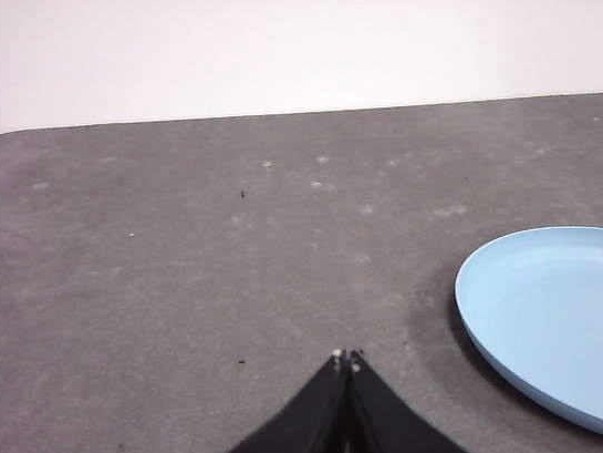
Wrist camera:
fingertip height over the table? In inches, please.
approx. 4.7 in
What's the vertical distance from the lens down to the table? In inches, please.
approx. 8.3 in
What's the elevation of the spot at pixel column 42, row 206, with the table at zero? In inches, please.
approx. 0.0 in
